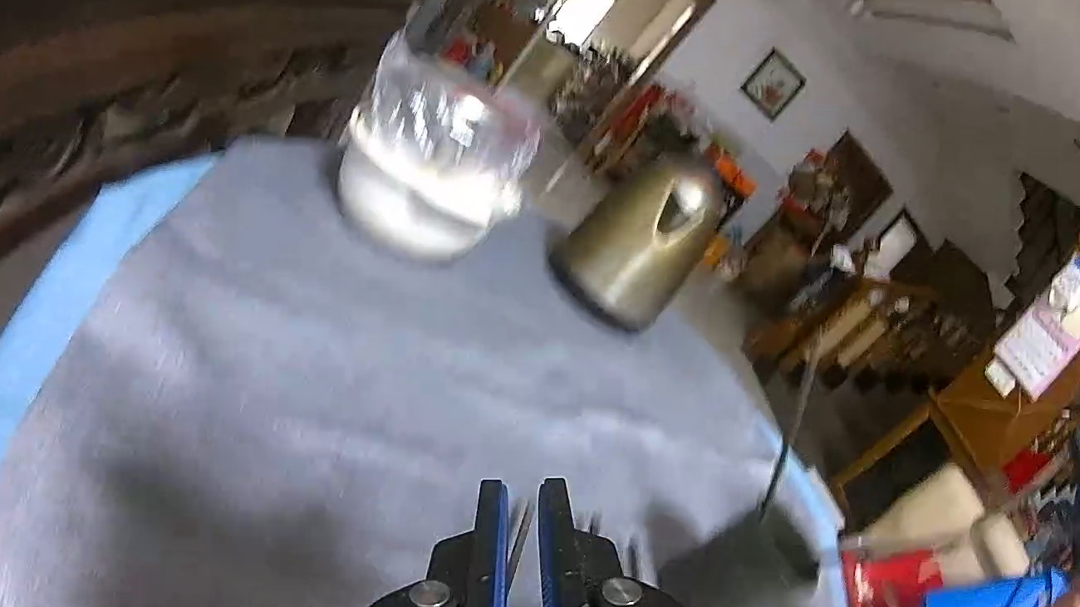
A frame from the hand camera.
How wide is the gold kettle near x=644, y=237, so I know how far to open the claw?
13.4 cm.
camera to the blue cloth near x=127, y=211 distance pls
26.6 cm.
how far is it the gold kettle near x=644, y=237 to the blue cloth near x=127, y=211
49.8 cm.
